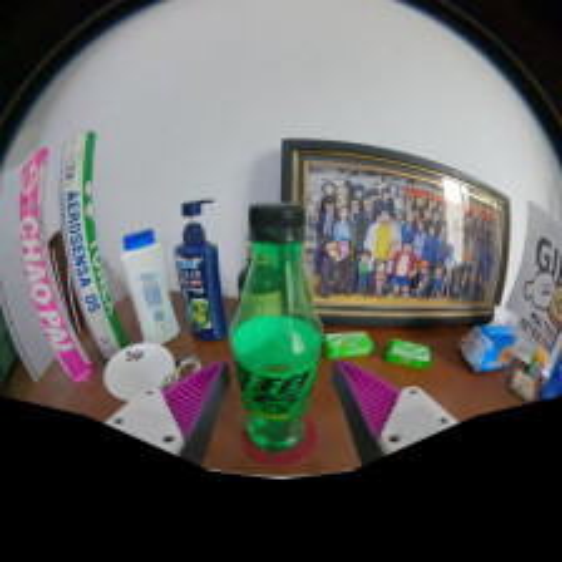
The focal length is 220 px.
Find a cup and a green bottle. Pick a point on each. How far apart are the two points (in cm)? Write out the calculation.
Cup: pixel (129, 372), depth: about 20.3 cm
Green bottle: pixel (277, 329), depth: about 11.8 cm
Gap in the image plane: about 20.5 cm
Depth gap = 20.3 - 11.8 = 8.5 cm
Total distance = sqrt(gap in the image plane^2 + depth gap^2) = sqrt(20.5^2 + 8.5^2) = 22.2 cm
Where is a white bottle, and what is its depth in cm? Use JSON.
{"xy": [144, 259], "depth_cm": 29.7}
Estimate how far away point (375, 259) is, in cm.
39.0
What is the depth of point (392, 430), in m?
0.064
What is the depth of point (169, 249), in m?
0.512
